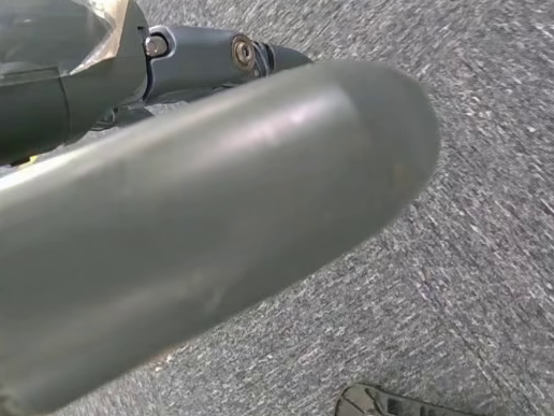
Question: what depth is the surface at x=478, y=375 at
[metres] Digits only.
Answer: 0.435

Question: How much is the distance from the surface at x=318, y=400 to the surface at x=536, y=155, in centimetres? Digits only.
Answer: 32.0

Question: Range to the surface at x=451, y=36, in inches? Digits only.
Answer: 17.7

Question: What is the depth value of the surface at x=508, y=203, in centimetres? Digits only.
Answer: 42.5

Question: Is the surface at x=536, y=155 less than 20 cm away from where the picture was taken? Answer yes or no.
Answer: no

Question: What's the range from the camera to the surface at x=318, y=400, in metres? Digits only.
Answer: 0.510

